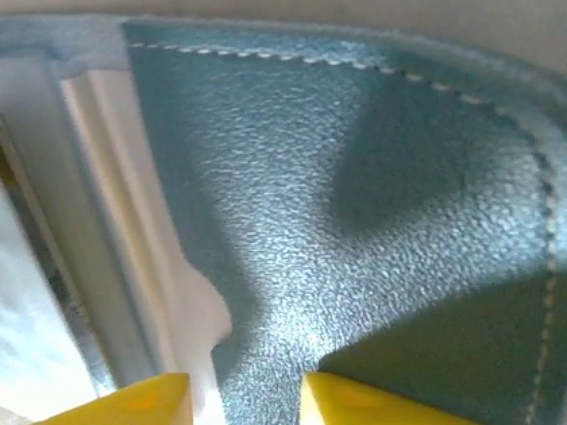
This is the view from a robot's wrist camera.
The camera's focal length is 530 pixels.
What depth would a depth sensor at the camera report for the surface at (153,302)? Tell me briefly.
That's 10.2 centimeters.
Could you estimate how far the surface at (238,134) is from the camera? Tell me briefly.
Approximately 7.4 centimeters.
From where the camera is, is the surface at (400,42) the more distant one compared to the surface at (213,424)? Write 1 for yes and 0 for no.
0
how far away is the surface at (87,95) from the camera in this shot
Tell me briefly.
Its depth is about 8.1 centimeters.
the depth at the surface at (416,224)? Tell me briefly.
Roughly 7.1 centimeters.
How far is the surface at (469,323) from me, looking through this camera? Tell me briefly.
Approximately 7.4 centimeters.
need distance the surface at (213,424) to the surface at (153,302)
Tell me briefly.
Around 3.5 centimeters, point to point.
